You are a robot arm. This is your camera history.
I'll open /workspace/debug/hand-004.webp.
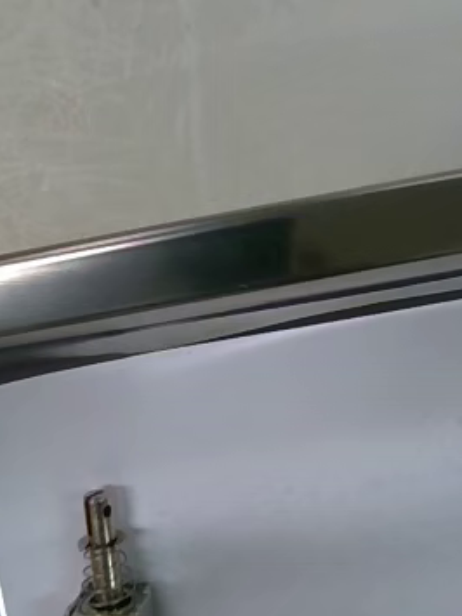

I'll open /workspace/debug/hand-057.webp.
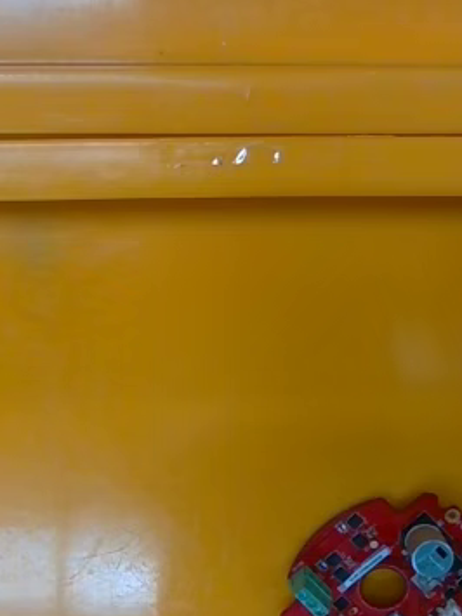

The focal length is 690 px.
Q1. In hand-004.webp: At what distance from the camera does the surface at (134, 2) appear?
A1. Along the camera's viewing axis, the surface at (134, 2) is 5.0in out.

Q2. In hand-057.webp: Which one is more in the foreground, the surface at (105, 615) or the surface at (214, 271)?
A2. Between the surface at (105, 615) and the surface at (214, 271), the one more in the foreground is the surface at (214, 271).

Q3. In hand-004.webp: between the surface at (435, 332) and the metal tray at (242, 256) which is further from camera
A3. As for the surface at (435, 332) and the metal tray at (242, 256), the farther away is the surface at (435, 332).

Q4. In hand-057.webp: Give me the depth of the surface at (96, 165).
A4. The scene depth at the surface at (96, 165) is 6.9in.

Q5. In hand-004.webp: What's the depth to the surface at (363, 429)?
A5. Looking through the camera, the surface at (363, 429) is about 5.3in away.

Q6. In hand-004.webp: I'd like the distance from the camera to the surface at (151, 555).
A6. The surface at (151, 555) has a depth from the camera of 5.5in.

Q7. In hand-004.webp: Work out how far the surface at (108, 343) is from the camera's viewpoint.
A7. Measured from the camera, the surface at (108, 343) is 5.0in away.

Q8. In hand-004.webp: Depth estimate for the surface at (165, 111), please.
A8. Judging by eye, the surface at (165, 111) is 5.1in from the camera.

